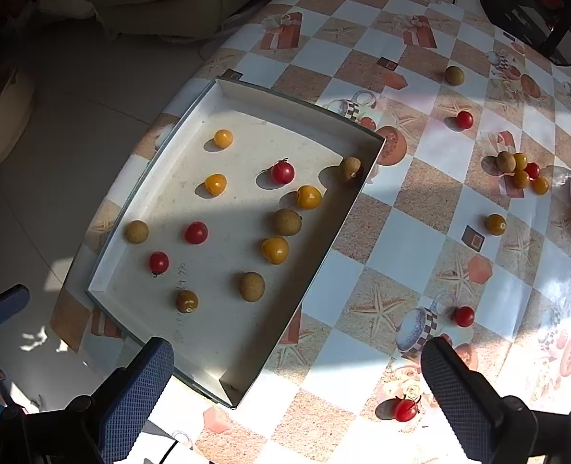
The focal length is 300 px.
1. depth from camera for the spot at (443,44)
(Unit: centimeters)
33.5
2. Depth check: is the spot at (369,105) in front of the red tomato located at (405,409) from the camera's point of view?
No.
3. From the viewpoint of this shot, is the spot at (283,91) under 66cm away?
Yes.
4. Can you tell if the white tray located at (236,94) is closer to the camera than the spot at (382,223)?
No.
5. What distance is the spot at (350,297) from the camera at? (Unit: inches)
10.6
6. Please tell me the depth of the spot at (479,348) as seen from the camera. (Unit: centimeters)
23.6
